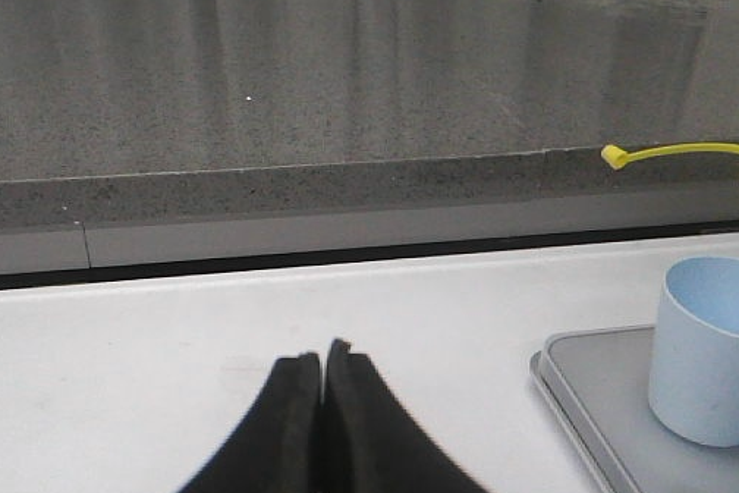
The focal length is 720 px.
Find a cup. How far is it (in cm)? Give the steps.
Pixel: (719, 377)
Edges: (712, 444), (731, 259)
Size in the image = √((731 - 712)² + (444 - 259)²) = 186 px
Actual size ≈ 10.0 cm
Depth = focal length × actual size / size in the image = 720 × 10.0 / 186 = 38.7 cm
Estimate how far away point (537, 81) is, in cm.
73.4
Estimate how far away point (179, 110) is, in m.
0.662
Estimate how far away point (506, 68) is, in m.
0.773
